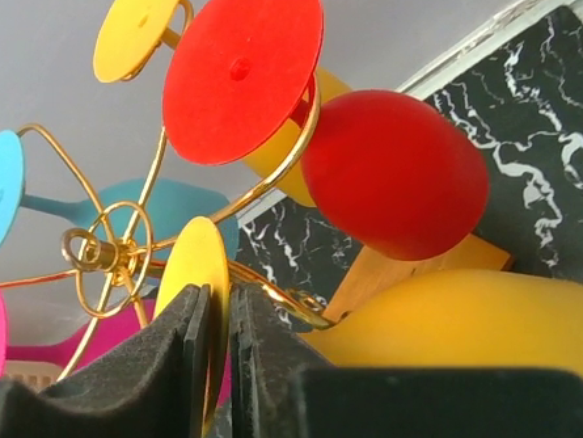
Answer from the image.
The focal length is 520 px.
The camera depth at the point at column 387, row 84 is 55.5cm.
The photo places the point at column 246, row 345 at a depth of 9.4cm.
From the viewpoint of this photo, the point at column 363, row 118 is 23.1cm away.
